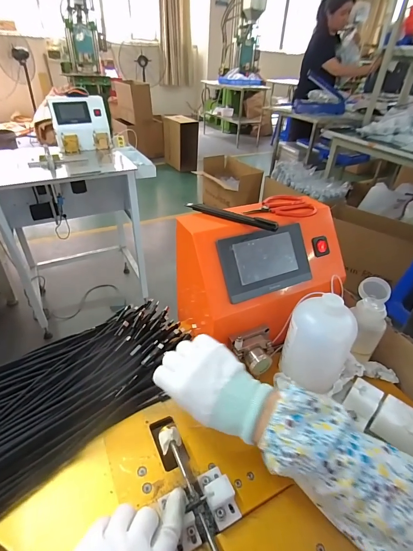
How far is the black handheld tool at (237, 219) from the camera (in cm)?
41.4
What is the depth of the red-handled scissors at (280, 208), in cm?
45.8
